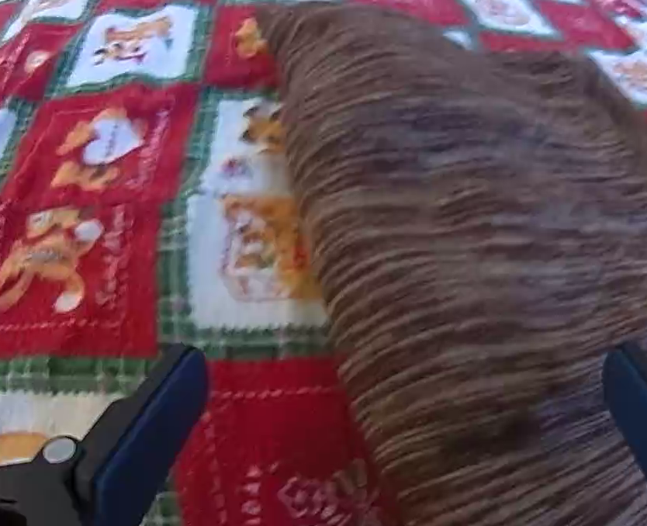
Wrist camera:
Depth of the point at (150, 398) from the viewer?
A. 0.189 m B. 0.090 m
B
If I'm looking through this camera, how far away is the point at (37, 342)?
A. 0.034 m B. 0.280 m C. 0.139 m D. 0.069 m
C
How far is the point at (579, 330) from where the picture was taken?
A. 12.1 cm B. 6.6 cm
A
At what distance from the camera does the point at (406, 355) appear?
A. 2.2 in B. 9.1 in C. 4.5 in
C
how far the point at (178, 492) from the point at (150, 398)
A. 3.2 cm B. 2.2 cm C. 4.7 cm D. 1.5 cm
C
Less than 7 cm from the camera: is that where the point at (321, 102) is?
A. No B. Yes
A
